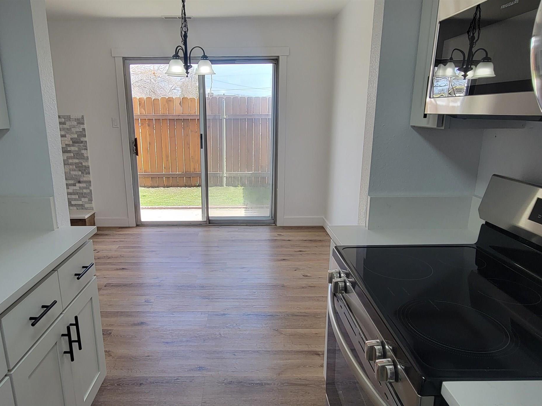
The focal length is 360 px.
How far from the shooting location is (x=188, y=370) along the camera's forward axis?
2008mm

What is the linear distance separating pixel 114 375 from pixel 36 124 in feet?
4.51

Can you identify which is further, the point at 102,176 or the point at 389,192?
the point at 102,176

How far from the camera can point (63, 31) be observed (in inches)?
148

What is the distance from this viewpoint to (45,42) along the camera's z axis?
158 cm

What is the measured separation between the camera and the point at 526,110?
0.98 metres

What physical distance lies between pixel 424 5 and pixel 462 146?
2.02 ft

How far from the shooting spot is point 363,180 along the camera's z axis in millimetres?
1739

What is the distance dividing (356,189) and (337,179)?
823 mm

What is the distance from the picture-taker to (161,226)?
4.44 meters

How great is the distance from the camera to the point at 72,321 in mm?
1423

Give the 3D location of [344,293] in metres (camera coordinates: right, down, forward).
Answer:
(0.24, 0.31, 1.27)

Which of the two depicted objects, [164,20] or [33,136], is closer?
[33,136]

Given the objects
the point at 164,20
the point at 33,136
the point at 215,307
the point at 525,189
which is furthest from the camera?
the point at 164,20

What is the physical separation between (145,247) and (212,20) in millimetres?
2539

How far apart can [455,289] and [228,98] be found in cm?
361

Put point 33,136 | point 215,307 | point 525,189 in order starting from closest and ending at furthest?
1. point 525,189
2. point 33,136
3. point 215,307

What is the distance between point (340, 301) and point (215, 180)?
11.1 feet

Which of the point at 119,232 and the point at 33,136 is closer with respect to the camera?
the point at 33,136

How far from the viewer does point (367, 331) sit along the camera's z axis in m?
1.03

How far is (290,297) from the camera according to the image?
2826 millimetres

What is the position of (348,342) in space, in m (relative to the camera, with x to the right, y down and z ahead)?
(0.24, 0.44, 1.17)

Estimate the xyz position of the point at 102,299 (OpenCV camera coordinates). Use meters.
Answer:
(-1.30, 0.74, 2.68)
